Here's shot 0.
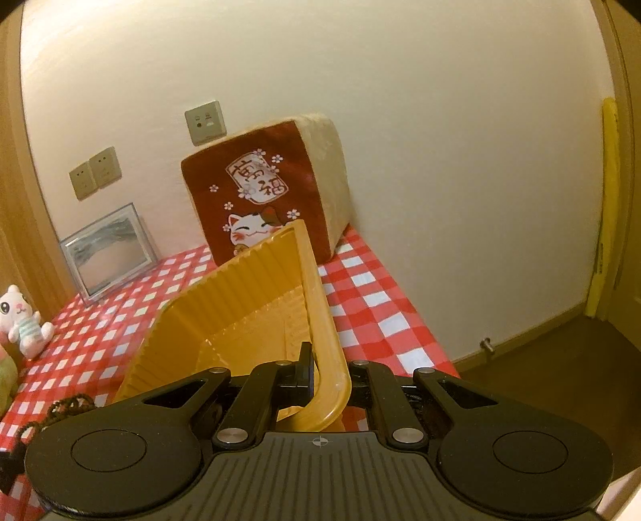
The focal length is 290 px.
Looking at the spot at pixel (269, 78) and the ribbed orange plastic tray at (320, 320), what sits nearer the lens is the ribbed orange plastic tray at (320, 320).
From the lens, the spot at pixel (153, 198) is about 0.63 meters away.
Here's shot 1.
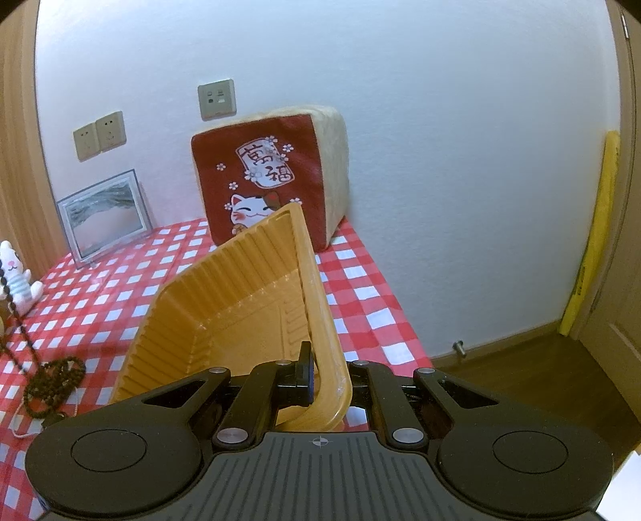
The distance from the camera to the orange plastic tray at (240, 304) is 0.32 meters.
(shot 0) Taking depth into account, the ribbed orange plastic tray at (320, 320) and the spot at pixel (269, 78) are 0.63 meters apart.
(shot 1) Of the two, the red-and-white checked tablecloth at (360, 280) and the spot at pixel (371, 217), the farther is the spot at pixel (371, 217).
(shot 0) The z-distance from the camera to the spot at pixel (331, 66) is 0.56 meters.
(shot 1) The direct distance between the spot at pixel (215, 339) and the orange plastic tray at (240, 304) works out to 0.05 meters.
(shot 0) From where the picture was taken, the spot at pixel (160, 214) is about 0.65 meters away.
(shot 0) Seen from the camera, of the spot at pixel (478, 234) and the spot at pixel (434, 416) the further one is the spot at pixel (478, 234).
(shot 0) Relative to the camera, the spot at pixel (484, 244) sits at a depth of 0.81 meters.
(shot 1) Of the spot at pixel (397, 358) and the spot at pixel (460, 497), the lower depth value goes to the spot at pixel (460, 497).
